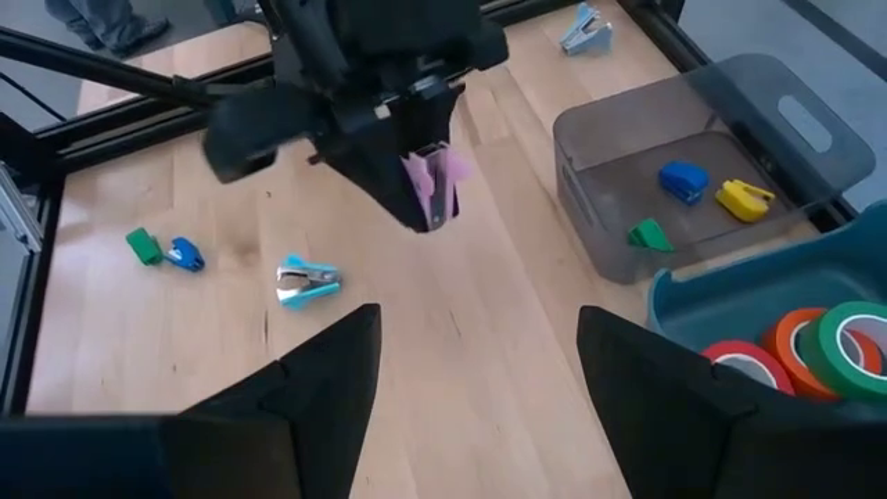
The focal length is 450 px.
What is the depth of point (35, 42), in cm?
42.6
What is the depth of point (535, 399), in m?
0.346
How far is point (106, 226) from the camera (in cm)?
49.6
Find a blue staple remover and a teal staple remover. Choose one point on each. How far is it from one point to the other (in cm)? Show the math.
Blue staple remover: at (682, 175), depth ≈ 38.8 cm
Teal staple remover: at (319, 276), depth ≈ 41.0 cm
Gap in the image plane ≈ 33.2 cm
Depth gap = 41.0 − 38.8 = 2.2 cm
Straight-line distance = √(gap in the image plane² + depth gap²) = √(33.2² + 2.2²) = 33.3 cm
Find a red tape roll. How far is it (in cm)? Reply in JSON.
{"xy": [738, 354], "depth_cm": 31.6}
